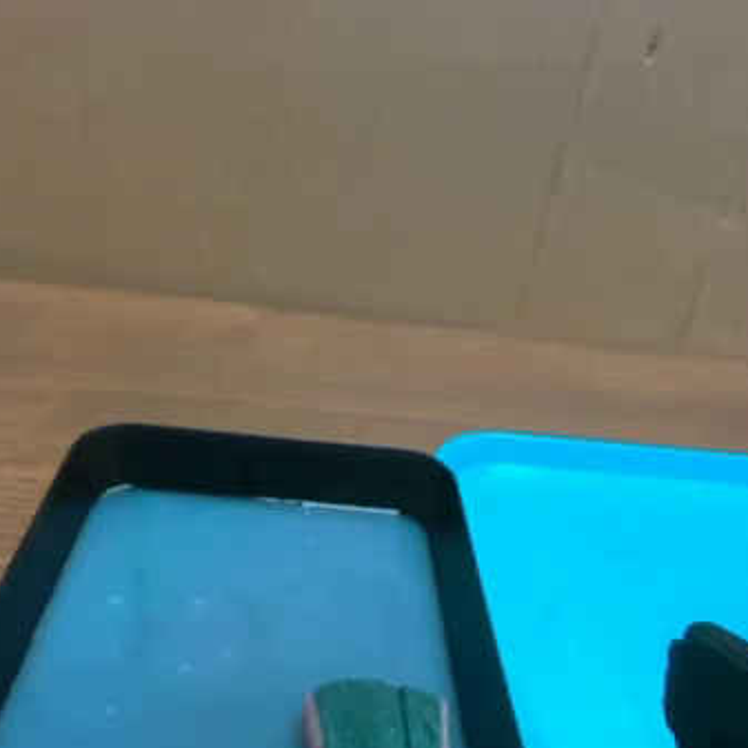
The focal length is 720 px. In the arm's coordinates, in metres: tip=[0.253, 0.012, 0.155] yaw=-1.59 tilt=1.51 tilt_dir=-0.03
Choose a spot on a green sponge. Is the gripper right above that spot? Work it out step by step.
Green sponge: pixel (376, 724)
Where the gripper would land: below the image
Offset right in the image: about 0.037 m
Offset up in the image: about 0.094 m
Image right, in the arm's axes = (cos(yaw), sin(yaw)) = (cos(-1.59), sin(-1.59)) = (-0.019, -1.000)
Image up, in the arm's axes = (-sin(yaw), cos(yaw)) = (1.000, -0.019)
Move = offset right * image right + offset up * image up = 0.037 * (-0.019, -1.000) + 0.094 * (1.000, -0.019) = (0.093, -0.039) m
Target = tip + move = (0.253, 0.012) + (0.093, -0.039) = (0.346, -0.027) m
Length of the move = sqrt(0.093^2 + (-0.039)^2) = 0.101 m
Lined up (within 0.02 m)? 0.101 >= 0.02, so no
